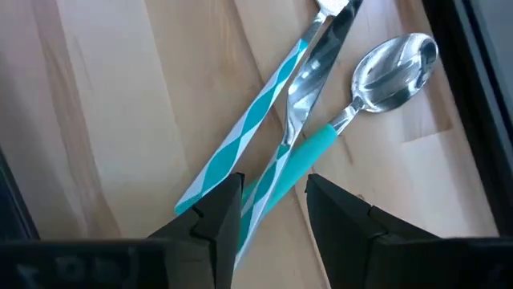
Query: In a NumPy image array indexed as img[row, col] with row 0 at the top, is the row index of the solid teal handle at x=300, y=161 smaller than that of the spoon at x=393, y=66?
Result: no
Query: If the camera image were flipped horizontally, on which side of the solid teal handle at x=300, y=161 would the spoon at x=393, y=66 appear, left or right?
Result: left
Query: If tape were laid horizontally from the left edge of the picture, which would it reach only using more tape, the spoon at x=393, y=66 or the solid teal handle at x=300, y=161?
Result: the spoon
Query: In standard image coordinates, where y grows downward, which of the spoon at x=393, y=66 or the solid teal handle at x=300, y=161 has the larger y value?
Result: the solid teal handle
